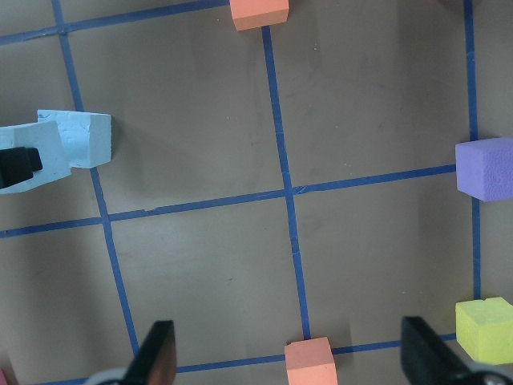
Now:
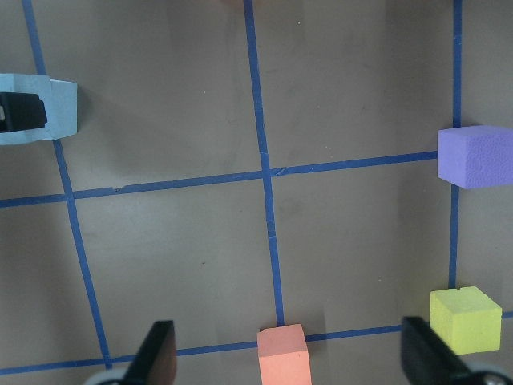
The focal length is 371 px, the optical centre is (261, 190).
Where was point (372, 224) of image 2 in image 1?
[394, 238]
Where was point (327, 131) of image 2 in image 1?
[346, 150]
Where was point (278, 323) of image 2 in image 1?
[305, 336]
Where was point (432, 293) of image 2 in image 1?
[457, 304]
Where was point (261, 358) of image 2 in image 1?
[289, 371]
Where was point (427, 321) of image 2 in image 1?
[454, 332]
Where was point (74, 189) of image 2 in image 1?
[109, 212]
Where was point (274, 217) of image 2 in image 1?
[297, 234]
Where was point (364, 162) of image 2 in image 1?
[383, 178]
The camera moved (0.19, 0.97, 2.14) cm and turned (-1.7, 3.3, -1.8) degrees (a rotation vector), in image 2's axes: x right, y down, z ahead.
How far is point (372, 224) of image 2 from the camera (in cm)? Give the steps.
In image 1: (394, 238)
Lens distortion: small
With the camera's turn undone = (394, 238) rotated by (1.7, -3.3, 1.8) degrees = (369, 230)
Shift in y = 230 - 224 = 6 px, too small to triangulate
Depth: about 48.2 cm
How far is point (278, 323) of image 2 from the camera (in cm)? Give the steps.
In image 1: (305, 336)
Lens distortion: small
With the camera's turn undone = (305, 336) rotated by (1.7, -3.3, 1.8) degrees = (279, 324)
Shift in x = 279 - 278 = 1 px, too small to triangulate
Depth: about 51.2 cm
